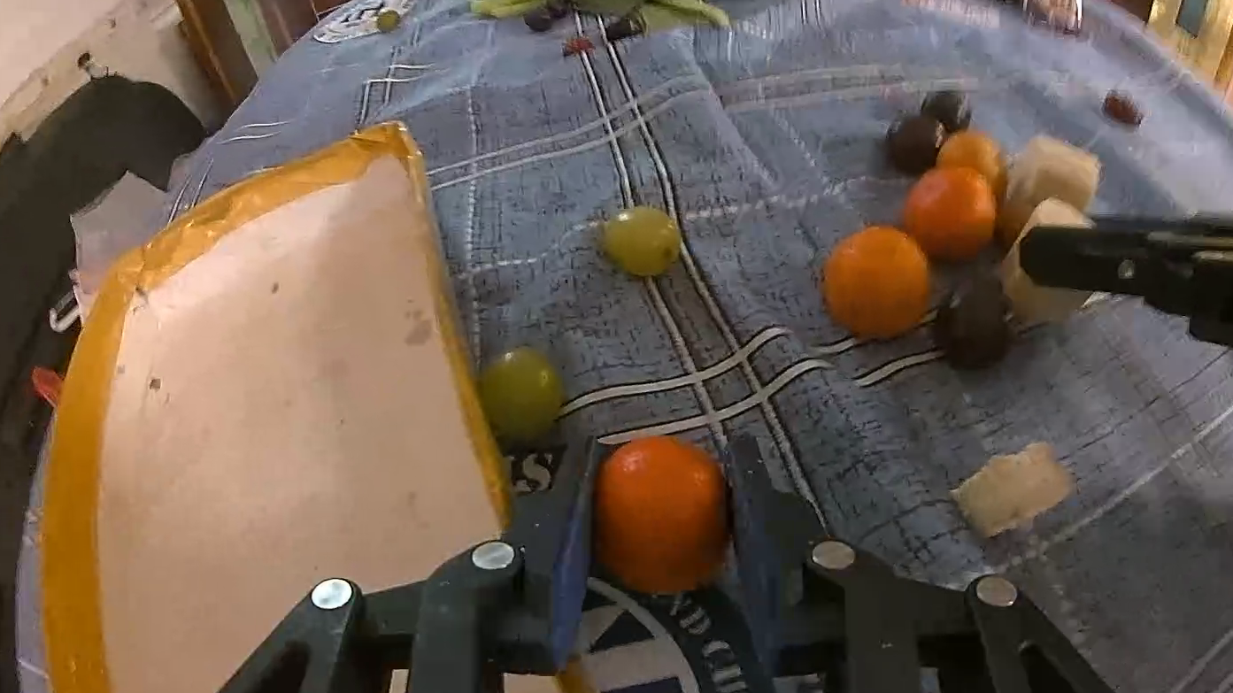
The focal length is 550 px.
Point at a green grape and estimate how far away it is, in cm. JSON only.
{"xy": [639, 238], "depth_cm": 18.3}
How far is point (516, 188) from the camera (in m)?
0.233
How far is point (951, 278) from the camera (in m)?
0.179
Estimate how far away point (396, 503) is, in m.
0.142
